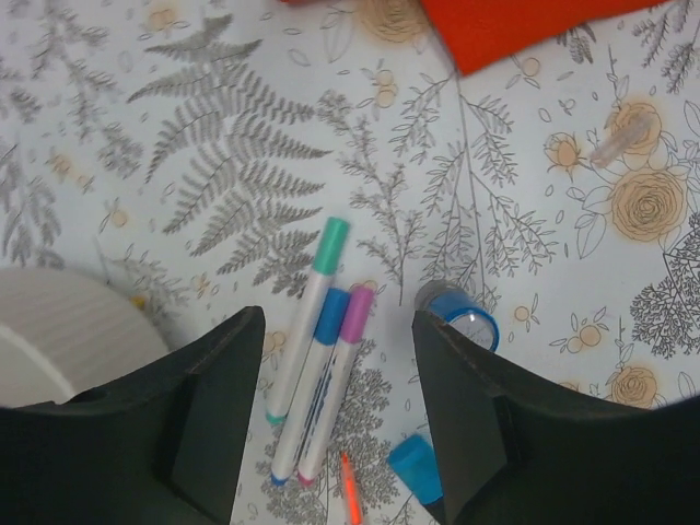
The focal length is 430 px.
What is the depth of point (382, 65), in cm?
22.3
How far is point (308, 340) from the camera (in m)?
0.25
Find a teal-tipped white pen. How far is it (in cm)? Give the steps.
Location: (280, 394)
Endpoints: (270, 423), (340, 219)
Span in pixels = √((340 - 270)² + (423 - 219)²) = 216 px
Real span ≈ 12.5 cm
Depth = focal length · real span / span in pixels = 430 · 12.5 / 216 = 24.9 cm
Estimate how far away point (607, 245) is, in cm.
23.5
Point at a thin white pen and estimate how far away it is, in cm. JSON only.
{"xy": [336, 377], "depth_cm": 24.3}
